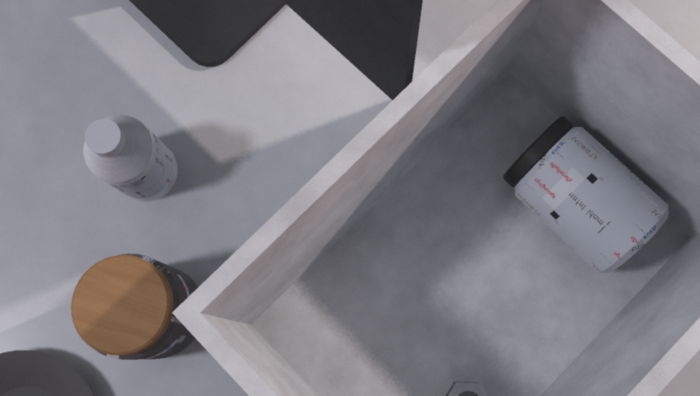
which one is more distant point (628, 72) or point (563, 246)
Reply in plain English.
Point (563, 246).
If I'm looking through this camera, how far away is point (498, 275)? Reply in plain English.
Estimated at 73.1 cm.
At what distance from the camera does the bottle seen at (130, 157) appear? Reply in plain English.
Its depth is about 66.2 cm.
